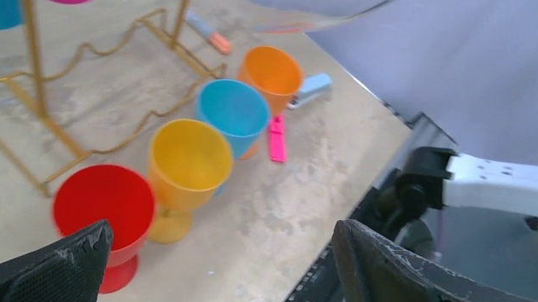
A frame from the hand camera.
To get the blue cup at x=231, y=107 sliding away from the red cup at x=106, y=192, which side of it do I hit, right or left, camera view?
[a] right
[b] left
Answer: [b]
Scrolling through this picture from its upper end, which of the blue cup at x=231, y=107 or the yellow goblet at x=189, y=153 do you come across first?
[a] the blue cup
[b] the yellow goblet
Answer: [a]
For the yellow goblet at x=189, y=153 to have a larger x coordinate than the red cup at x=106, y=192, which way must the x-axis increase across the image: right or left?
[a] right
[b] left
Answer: [a]
